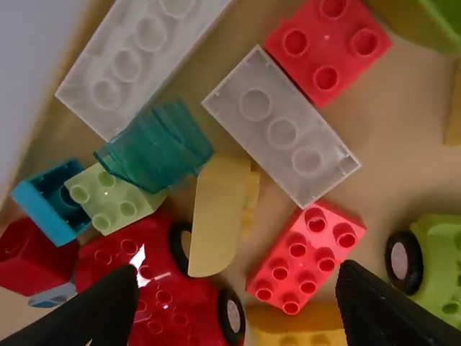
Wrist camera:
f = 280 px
### For a two-finger grasp, how wide is the red brick at pixel (306, 256)? Roughly is fine.
32 mm

### Using depth, how far is the yellow block at pixel (299, 326) from the white plate at pixel (282, 130)? Roughly is fine.
106 mm

### ok so the white plate at pixel (282, 130) and the red brick at pixel (306, 256), which one is further away from the camera in this shot
the red brick

